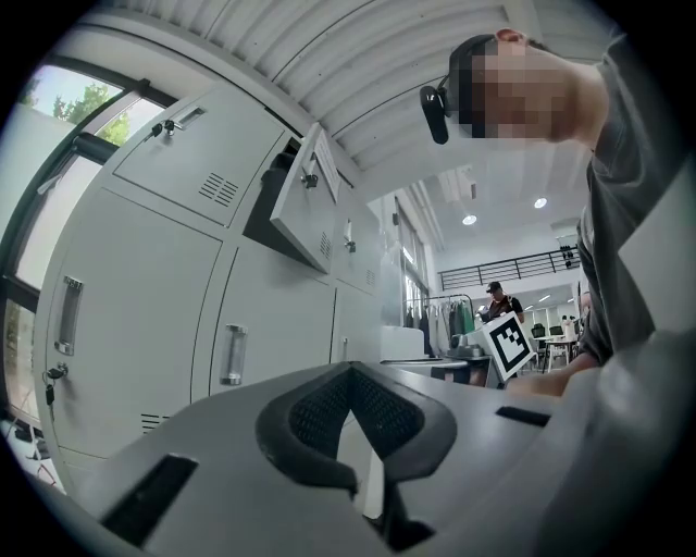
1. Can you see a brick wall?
no
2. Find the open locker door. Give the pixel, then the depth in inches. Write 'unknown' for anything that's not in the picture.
(306, 203), 13.9 inches
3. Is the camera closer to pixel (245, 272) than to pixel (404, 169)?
yes
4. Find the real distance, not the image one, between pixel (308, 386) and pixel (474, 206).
around 244.7 inches
